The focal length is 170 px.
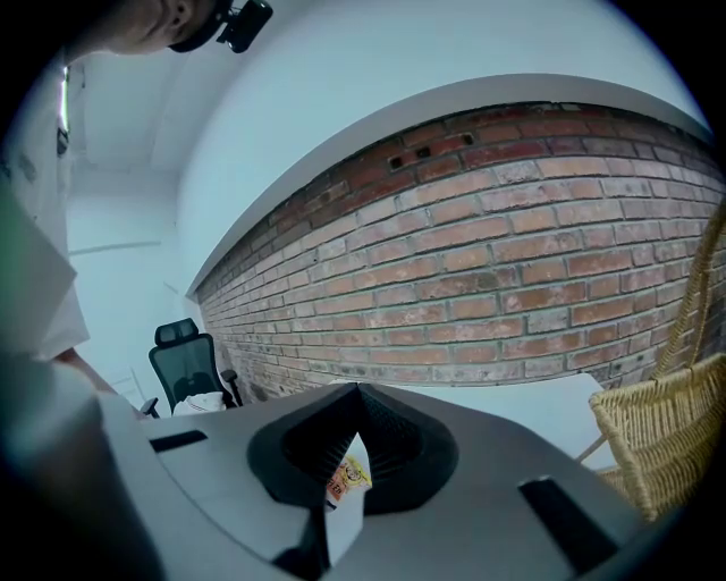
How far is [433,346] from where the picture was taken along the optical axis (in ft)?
1.392

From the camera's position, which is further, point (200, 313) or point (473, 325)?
point (200, 313)

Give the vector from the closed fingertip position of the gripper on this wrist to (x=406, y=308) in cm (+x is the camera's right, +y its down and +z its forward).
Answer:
(12.8, -2.6, 33.9)

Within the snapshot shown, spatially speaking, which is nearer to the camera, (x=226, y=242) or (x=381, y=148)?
(x=381, y=148)

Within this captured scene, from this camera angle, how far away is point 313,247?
566 millimetres

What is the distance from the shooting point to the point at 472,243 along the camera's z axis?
34.3cm

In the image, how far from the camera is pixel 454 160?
0.320m

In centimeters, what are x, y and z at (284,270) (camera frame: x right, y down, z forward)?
(-30.9, -11.0, 65.6)

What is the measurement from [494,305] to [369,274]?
1.076 feet

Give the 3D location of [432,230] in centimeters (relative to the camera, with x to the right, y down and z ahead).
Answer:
(17.3, -16.1, 38.1)

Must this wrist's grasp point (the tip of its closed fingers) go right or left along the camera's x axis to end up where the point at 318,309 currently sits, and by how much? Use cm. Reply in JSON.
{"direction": "left", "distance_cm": 14.4}

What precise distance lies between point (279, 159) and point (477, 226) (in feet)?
1.827

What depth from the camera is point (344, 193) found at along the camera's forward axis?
473 mm

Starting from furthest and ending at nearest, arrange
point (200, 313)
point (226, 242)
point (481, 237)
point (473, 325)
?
point (200, 313) > point (226, 242) > point (473, 325) > point (481, 237)

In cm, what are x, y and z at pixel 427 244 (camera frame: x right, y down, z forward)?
(16.1, -12.9, 39.3)

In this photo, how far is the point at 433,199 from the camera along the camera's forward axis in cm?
36.5

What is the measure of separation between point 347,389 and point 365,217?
45.5 centimetres

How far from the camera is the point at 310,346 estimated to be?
652 mm

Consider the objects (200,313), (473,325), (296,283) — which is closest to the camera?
(473,325)

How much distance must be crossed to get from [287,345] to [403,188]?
2.437ft

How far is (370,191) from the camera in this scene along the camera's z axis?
1.427ft

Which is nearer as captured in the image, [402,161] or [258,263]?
[402,161]

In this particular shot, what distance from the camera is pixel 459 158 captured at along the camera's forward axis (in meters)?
0.312

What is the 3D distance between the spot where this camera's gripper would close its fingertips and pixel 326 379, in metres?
0.616

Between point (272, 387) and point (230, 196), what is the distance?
40.04 inches

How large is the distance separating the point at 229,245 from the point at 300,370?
72.5 cm

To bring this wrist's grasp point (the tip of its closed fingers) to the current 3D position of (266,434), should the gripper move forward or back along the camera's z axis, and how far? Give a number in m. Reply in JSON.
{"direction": "back", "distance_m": 0.061}
